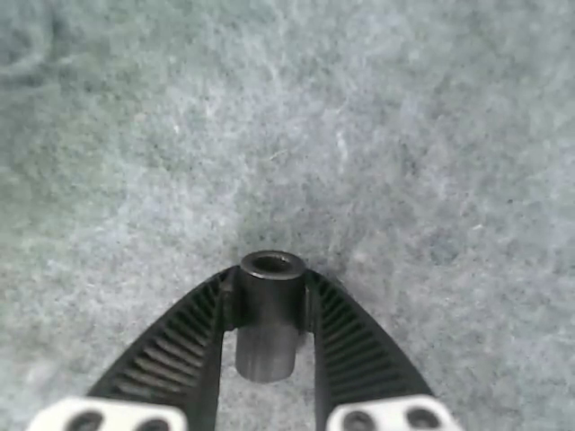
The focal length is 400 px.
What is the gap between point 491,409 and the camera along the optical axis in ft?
0.45

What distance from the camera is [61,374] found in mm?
128

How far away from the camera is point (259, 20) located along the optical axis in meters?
0.11

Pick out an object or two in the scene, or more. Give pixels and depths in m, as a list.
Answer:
- sleeve (268,314): 0.110 m

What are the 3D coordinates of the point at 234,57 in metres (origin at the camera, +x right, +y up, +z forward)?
(-0.017, 0.043, 0.109)

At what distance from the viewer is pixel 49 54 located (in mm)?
107

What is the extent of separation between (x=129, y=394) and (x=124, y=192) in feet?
0.20

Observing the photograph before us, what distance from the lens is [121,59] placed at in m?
0.11

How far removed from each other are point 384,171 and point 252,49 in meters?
0.05

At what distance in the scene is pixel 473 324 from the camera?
0.13 m

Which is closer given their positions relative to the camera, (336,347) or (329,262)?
(336,347)

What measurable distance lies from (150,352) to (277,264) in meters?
0.04

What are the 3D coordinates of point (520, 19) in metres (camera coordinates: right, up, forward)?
(0.061, 0.053, 0.110)

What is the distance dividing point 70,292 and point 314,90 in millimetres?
94

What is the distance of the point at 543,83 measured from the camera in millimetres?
114

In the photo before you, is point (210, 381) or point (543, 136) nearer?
point (210, 381)

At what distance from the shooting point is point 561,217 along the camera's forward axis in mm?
124
